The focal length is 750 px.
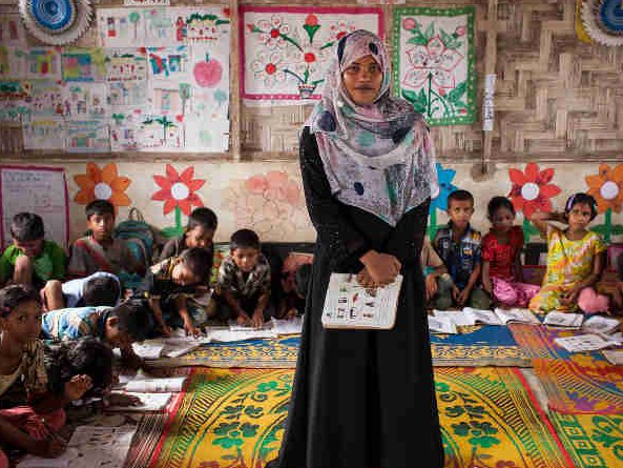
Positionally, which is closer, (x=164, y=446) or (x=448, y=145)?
(x=164, y=446)

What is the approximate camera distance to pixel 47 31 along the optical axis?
553 centimetres

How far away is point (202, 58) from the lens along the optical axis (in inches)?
219

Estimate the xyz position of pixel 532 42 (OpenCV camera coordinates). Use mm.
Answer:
(1619, -1403, 5445)

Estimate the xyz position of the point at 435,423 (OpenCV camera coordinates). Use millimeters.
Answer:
(470, 717, 2825)

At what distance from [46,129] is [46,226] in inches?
29.0

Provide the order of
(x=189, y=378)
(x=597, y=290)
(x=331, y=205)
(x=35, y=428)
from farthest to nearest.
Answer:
(x=597, y=290) → (x=189, y=378) → (x=35, y=428) → (x=331, y=205)

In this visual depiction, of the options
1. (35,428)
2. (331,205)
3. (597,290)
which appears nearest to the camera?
(331,205)

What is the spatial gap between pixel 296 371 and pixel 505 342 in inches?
81.2

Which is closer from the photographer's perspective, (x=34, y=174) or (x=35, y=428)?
(x=35, y=428)

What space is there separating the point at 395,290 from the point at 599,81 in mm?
3679

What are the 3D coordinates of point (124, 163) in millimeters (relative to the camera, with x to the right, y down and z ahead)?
(-1413, -532, 5722)

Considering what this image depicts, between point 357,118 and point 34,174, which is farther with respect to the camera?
point 34,174

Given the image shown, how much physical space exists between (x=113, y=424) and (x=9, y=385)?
53cm

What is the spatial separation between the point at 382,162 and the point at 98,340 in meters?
1.80

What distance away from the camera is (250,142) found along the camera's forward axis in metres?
5.69

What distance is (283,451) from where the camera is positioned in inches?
116

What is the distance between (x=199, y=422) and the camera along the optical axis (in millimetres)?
3617

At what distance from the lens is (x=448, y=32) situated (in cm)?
547

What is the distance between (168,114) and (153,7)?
766mm

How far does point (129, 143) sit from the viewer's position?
5.71 metres

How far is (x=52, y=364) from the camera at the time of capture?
346 centimetres

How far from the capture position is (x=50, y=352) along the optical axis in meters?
3.52
